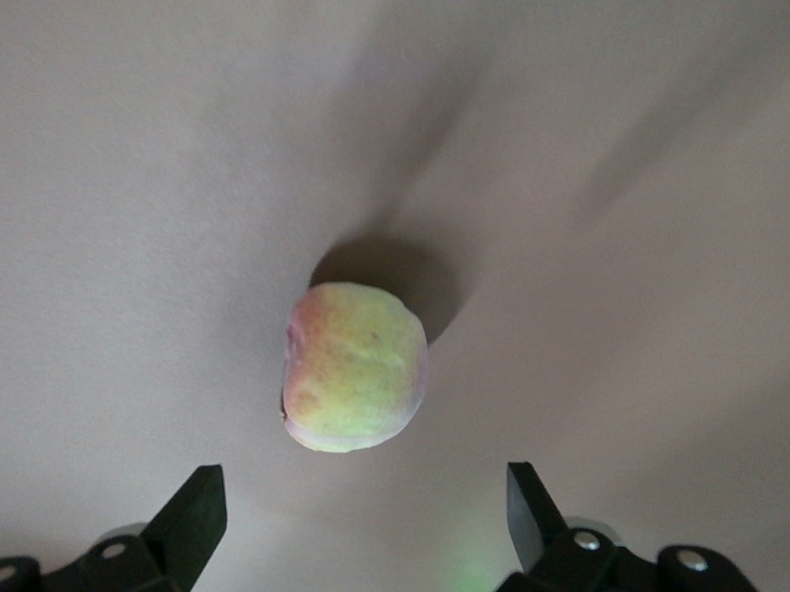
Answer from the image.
Given the gripper's current pointing direction, how far ahead of the fingertips is the peach at pixel 354,366?
1. 1.9 cm
2. 3.3 cm
=> 2. 3.3 cm
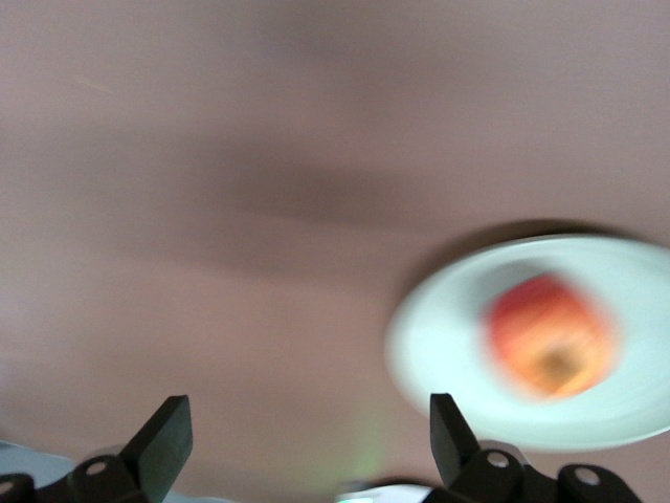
Given the gripper's current pointing direction, how far ahead of the fingertips is the green plate at pixel 628,420?
1. 7.9 cm
2. 15.0 cm
=> 2. 15.0 cm
